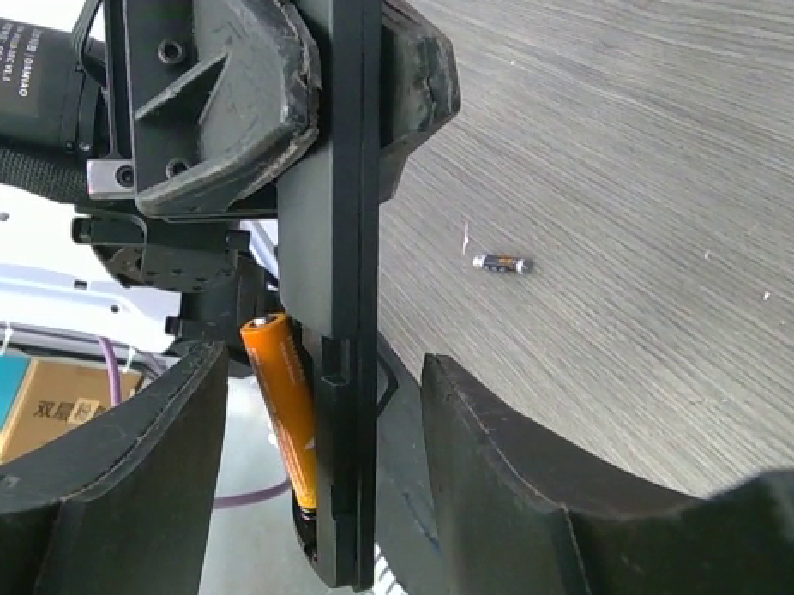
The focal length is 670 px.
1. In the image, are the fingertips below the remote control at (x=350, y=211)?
yes
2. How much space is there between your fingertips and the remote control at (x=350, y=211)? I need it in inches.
1.9 inches
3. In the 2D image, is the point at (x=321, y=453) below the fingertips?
yes
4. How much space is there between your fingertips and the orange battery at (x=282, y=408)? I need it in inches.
0.6 inches
